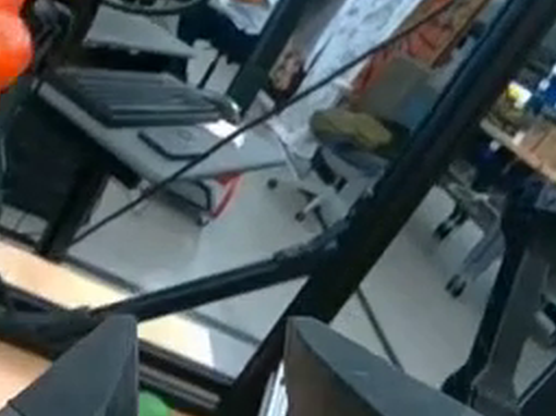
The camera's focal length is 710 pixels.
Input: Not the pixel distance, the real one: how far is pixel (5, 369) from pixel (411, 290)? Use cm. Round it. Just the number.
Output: 417
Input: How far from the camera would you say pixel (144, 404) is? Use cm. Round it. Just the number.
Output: 64
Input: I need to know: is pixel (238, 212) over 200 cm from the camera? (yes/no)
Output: Yes
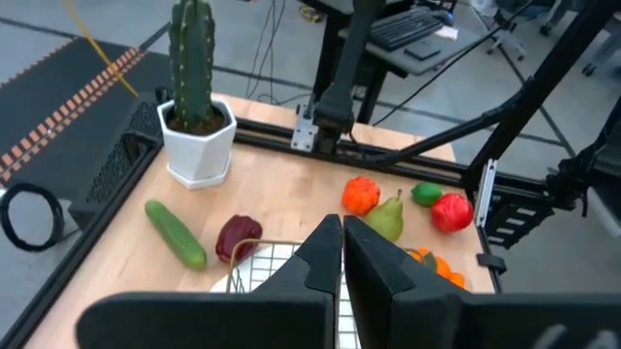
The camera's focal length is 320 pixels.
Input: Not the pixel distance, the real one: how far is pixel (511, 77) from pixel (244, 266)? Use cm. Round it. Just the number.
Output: 397
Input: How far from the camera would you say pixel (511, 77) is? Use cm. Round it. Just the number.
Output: 348
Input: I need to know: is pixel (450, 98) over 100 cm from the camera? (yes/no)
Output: Yes
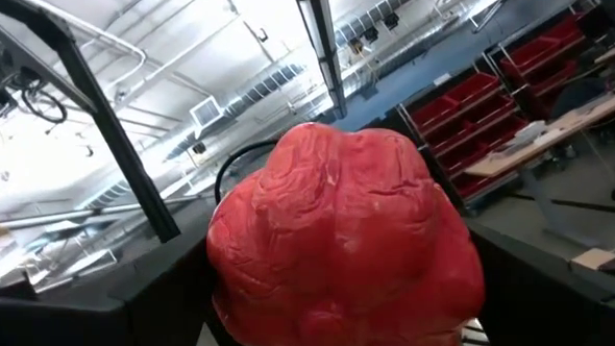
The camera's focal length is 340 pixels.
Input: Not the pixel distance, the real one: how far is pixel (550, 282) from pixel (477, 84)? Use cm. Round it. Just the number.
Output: 479
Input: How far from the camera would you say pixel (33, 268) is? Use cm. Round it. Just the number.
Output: 437
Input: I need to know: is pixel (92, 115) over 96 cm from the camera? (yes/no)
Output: No
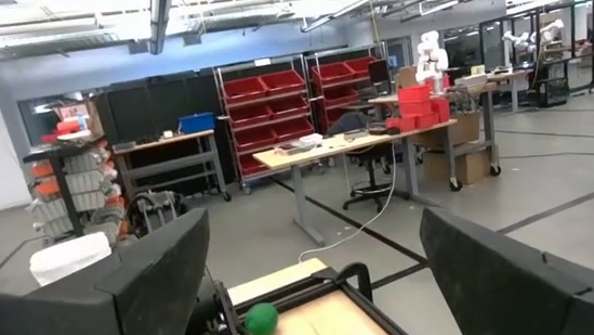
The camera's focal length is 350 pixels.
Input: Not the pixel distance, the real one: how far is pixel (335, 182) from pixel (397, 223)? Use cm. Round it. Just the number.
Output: 145
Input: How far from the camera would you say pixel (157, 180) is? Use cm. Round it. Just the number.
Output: 437
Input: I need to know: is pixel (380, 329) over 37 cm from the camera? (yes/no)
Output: Yes
